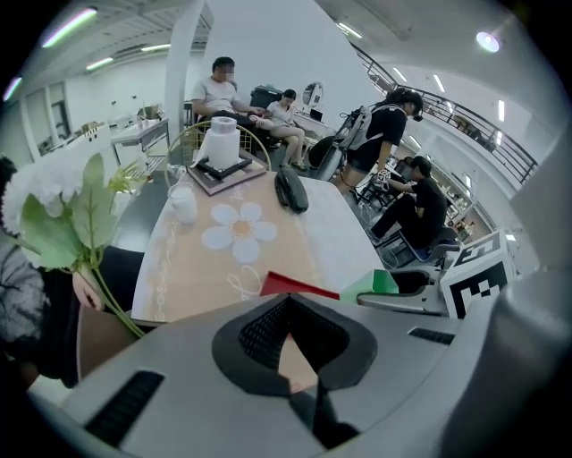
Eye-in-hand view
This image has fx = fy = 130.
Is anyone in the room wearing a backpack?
Yes, the person standing on the right side of the room seems to have one on their back.
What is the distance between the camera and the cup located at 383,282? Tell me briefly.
Somewhere near 17.8 cm.
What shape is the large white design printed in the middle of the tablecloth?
A flower
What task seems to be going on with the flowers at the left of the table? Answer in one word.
Arranging
